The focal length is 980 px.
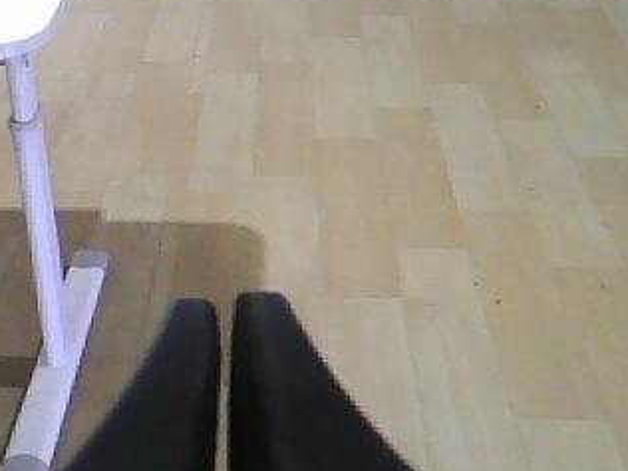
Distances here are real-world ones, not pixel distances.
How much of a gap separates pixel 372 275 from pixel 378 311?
90mm

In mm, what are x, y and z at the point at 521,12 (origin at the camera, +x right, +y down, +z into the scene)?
(543, -584, 2579)

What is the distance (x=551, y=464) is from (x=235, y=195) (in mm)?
760

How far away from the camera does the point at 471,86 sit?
2226 millimetres

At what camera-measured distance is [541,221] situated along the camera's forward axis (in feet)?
5.86

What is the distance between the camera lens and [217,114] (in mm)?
2090

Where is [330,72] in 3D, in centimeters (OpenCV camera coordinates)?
(4.1, -37.9, 227.0)

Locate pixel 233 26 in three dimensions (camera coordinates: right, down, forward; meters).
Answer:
(-0.204, -0.533, 2.465)

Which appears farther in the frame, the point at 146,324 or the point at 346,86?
the point at 346,86

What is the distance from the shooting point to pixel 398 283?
1625mm

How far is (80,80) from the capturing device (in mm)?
2198

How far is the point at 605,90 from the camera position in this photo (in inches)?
87.52

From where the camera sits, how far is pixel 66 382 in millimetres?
1361

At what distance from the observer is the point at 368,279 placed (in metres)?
1.63

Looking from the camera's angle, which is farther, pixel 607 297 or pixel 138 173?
pixel 138 173

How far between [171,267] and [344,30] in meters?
1.05

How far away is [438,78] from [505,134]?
27.8 cm

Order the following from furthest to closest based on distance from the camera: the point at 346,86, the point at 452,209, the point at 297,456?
the point at 346,86 > the point at 452,209 > the point at 297,456

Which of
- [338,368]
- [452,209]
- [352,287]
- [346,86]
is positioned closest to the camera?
[338,368]

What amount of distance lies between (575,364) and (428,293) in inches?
9.68

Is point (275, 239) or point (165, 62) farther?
point (165, 62)

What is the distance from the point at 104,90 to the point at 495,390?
116.0cm

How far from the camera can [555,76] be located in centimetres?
227.7
